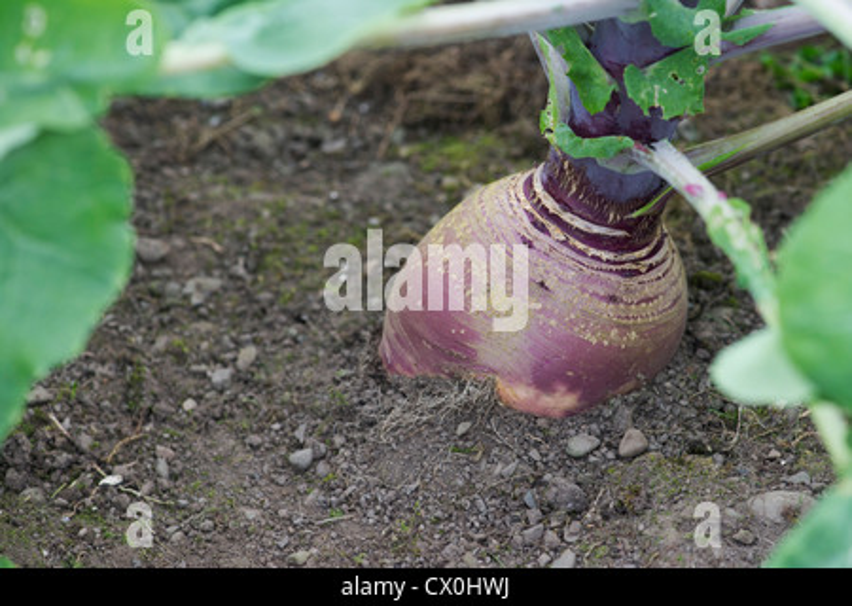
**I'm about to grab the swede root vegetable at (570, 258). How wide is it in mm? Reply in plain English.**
The width of the swede root vegetable at (570, 258) is 103 millimetres.

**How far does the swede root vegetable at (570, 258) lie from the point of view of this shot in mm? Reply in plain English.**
Looking through the camera, the swede root vegetable at (570, 258) is about 599 millimetres away.

